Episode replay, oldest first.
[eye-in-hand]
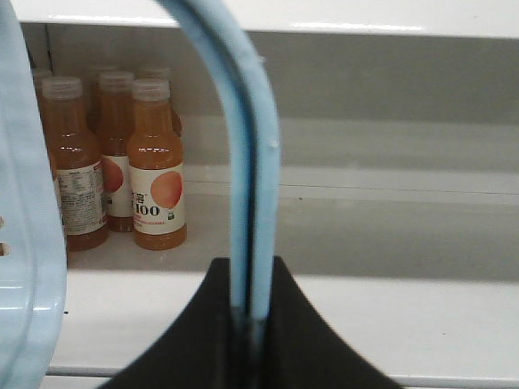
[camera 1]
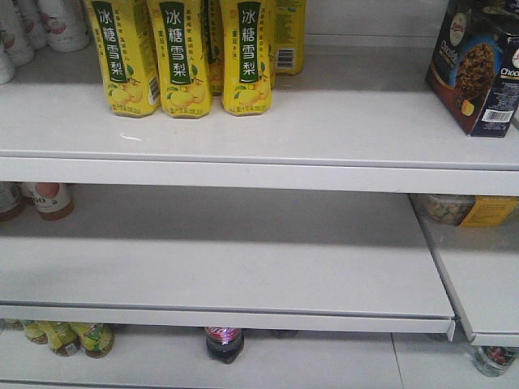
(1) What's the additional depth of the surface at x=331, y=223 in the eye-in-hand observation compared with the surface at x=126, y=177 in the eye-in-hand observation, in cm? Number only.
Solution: 7.7
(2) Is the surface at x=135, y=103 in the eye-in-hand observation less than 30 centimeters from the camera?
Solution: Nope
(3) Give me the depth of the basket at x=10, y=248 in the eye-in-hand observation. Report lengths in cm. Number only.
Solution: 22.0
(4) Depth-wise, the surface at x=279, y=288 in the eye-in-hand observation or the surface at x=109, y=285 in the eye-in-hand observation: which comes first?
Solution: surface at x=279, y=288 in the eye-in-hand observation
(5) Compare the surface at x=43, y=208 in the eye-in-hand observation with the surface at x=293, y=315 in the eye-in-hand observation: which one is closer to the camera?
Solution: surface at x=293, y=315 in the eye-in-hand observation
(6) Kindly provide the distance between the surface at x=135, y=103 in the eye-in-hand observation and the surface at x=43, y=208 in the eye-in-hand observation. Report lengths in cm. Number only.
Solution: 25.2
